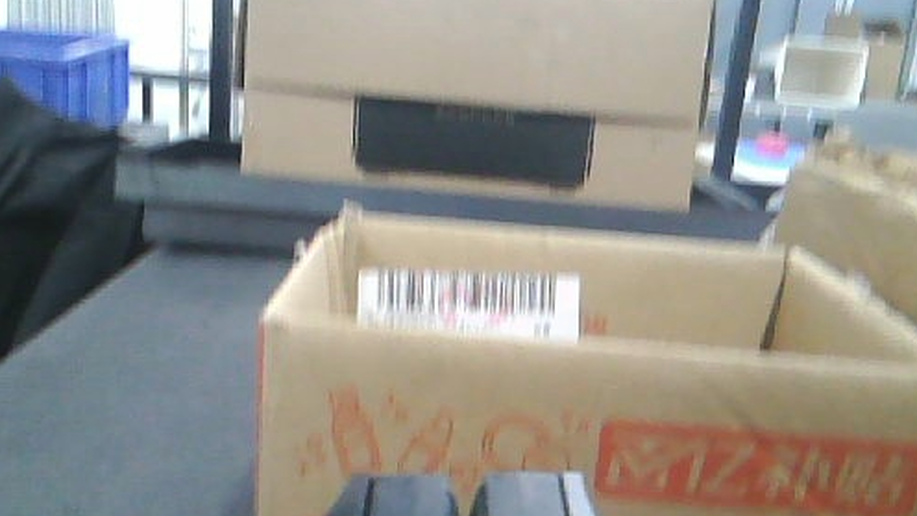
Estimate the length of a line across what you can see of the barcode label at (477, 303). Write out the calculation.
Real size: about 9.5 cm
Opposite edges: (359, 299), (579, 307)
Size in the image = sqrt((579 - 359)^2 + (307 - 299)^2) = 220 px
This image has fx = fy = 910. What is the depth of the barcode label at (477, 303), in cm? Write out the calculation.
Distance from the camera = focal length * real size / size in the image = 910 * 9.5 / 220 = 39.3 cm
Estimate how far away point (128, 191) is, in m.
0.90
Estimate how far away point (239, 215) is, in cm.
90.5
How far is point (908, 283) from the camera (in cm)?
32.7
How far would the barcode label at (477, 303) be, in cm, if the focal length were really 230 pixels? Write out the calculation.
Distance from the camera = focal length * real size / size in the image = 230 * 9.5 / 220 = 9.9 cm
